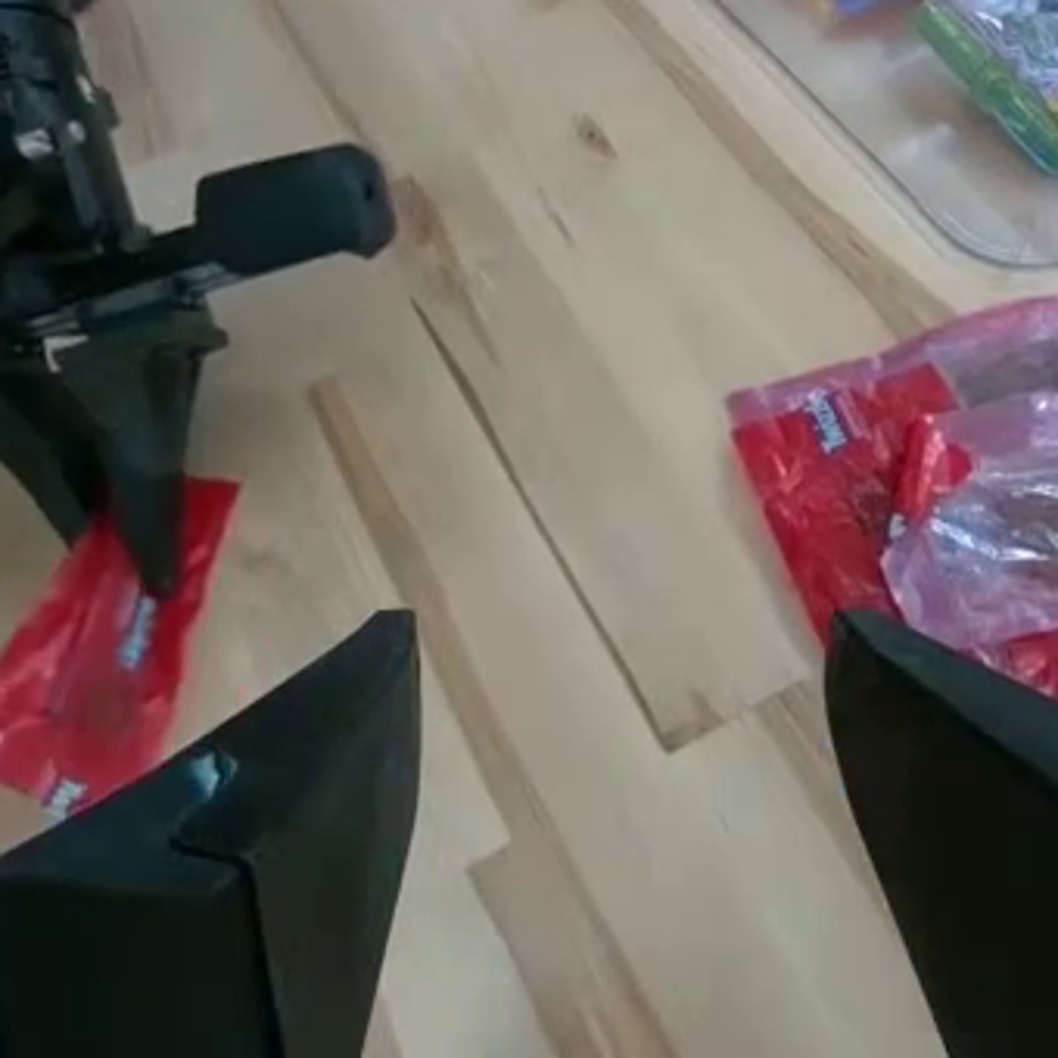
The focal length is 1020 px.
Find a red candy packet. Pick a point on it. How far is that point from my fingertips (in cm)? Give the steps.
Where the fingertips would meet: at (655, 665), depth ≈ 10.9 cm
Red candy packet: at (73, 704), depth ≈ 27.1 cm
Ahead = object depth − fingertip depth = 27.1 − 10.9 = 16.2 cm
Right of the fingertips ≈ -14.0 cm
Down from the fingertips ≈ 3.9 cm
Distance = √(ahead² + right² + down²) = √(16.2² + (-14.0)² + 3.9²) = 21.8 cm
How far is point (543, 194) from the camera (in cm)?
34.4
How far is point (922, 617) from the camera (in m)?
0.251
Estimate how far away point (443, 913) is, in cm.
24.5
